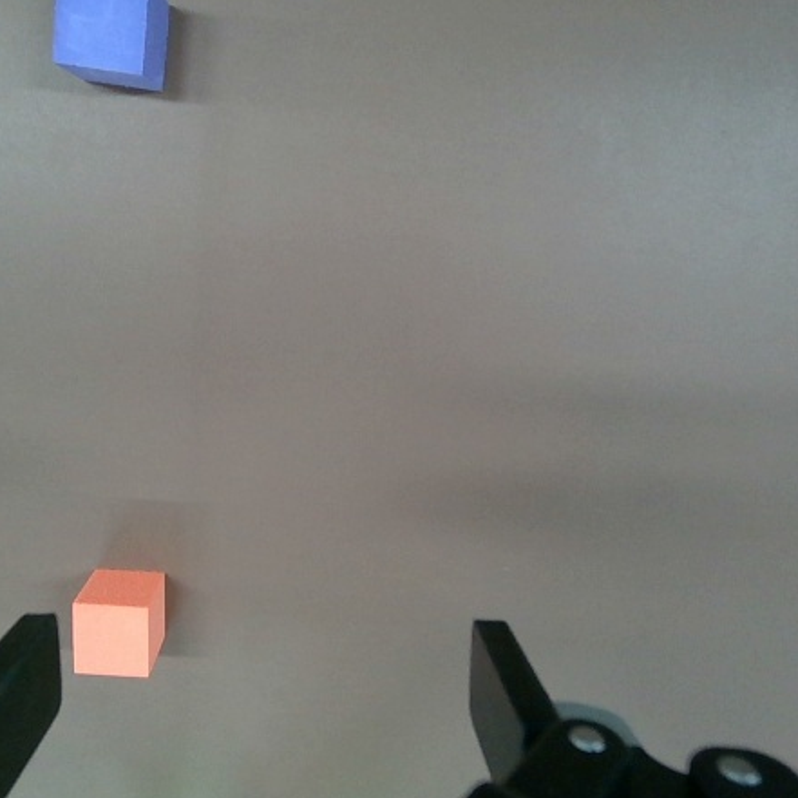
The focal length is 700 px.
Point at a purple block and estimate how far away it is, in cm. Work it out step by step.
Location: (113, 26)
Endpoints: (54, 24), (168, 32)
Size in pixels = √((168 − 54)² + (32 − 24)²) = 114 px
Actual size ≈ 7.5 cm
Distance from the camera = focal length × actual size ÷ size in pixels = 700 × 7.5 ÷ 114 = 46.1 cm
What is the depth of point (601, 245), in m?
0.542
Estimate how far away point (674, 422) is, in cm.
57.4
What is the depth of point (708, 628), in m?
0.616
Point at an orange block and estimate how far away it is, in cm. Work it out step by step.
Location: (120, 623)
Endpoints: (116, 675), (120, 570)
Size in pixels = √((120 − 116)² + (675 − 570)²) = 105 px
Actual size ≈ 8.3 cm
Distance from the camera = focal length × actual size ÷ size in pixels = 700 × 8.3 ÷ 105 = 55.3 cm
